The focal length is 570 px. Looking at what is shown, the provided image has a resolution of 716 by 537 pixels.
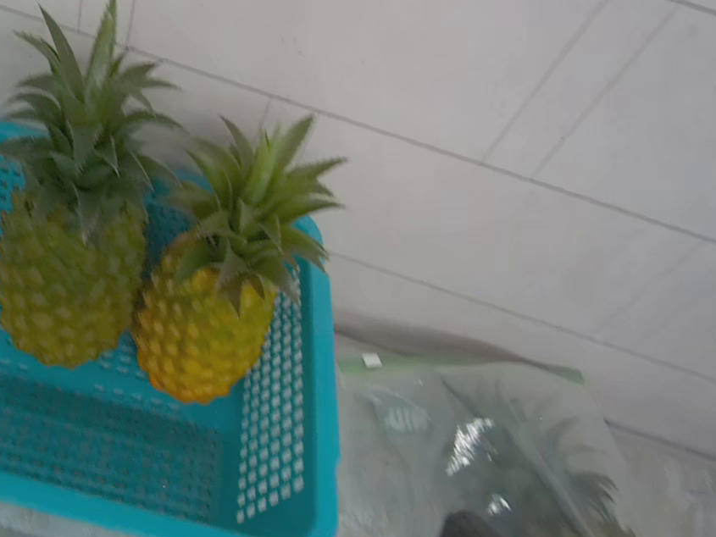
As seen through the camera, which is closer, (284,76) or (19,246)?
(19,246)

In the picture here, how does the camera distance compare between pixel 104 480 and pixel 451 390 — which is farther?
pixel 451 390

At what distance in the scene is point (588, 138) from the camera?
447mm

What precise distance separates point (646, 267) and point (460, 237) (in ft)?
0.438

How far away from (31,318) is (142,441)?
119mm

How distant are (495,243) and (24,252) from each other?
0.365 m

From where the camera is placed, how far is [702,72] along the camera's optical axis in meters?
0.415

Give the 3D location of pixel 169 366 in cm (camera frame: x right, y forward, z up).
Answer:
(-13.2, 39.0, -6.7)

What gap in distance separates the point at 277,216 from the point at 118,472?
0.200 meters

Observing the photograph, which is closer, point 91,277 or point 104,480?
point 91,277

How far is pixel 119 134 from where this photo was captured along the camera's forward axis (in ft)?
1.044

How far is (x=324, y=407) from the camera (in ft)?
1.218

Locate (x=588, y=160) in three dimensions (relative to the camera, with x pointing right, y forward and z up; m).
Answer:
(0.149, 0.458, 0.073)

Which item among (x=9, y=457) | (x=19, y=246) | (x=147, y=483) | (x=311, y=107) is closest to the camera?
(x=19, y=246)

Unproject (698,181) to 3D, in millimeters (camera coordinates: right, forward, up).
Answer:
(216, 471, 59)

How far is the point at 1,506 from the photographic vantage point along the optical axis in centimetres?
32.6

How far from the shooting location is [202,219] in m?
0.346

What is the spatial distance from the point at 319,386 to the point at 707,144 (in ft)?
0.956

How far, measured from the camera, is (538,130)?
0.442 meters

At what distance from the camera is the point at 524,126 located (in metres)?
0.439

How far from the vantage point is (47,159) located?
30.3 cm

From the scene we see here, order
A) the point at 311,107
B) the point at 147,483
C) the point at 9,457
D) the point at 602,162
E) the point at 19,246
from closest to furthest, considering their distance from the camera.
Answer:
the point at 19,246 → the point at 9,457 → the point at 147,483 → the point at 311,107 → the point at 602,162

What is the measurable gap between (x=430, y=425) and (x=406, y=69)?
0.265 meters
